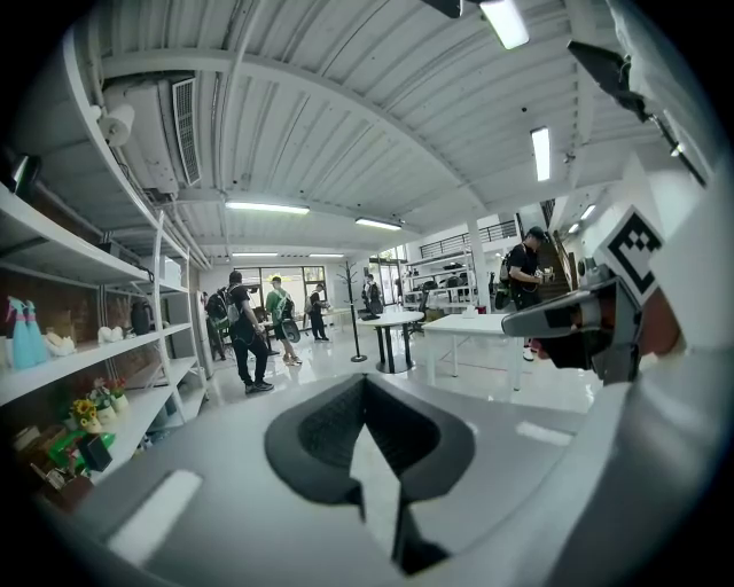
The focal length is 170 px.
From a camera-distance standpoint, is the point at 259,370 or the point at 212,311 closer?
the point at 212,311

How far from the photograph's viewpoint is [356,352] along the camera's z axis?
3.315 metres

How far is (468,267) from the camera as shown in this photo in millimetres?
3505

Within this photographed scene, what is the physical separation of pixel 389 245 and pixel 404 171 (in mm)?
2959

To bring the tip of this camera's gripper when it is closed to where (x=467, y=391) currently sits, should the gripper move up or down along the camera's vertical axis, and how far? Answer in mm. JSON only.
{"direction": "down", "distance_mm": 899}

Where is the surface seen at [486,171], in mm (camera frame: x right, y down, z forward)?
(1969, -2056, 2132)

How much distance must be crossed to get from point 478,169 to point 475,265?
2287 mm

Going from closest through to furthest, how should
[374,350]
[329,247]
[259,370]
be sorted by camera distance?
[259,370]
[374,350]
[329,247]

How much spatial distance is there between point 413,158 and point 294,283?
4.445 meters

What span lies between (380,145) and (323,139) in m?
0.668

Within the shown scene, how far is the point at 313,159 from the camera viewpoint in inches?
71.69

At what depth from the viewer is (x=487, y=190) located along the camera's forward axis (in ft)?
9.122

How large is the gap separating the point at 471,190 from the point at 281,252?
4.899 m

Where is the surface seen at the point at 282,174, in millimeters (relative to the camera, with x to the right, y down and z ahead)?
(-1143, -1677, 1958)

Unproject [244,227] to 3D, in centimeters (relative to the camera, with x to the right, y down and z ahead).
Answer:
(-264.7, -151.7, 319.5)

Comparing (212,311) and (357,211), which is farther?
(357,211)

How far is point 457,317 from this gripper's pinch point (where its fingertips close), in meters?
1.840

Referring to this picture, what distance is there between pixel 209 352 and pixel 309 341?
2.584 m

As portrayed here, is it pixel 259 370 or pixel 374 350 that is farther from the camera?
pixel 374 350

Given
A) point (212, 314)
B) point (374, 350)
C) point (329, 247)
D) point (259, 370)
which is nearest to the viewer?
point (212, 314)

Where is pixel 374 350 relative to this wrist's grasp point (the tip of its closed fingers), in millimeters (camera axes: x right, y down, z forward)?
(152, 992, 3190)

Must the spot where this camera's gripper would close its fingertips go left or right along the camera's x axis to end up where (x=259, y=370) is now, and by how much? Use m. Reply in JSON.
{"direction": "left", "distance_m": 1.370}

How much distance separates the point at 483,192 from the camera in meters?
2.847

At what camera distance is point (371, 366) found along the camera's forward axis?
254.2 centimetres

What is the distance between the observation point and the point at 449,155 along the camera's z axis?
6.137 feet

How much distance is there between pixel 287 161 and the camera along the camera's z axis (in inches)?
68.28

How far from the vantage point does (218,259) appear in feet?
14.260
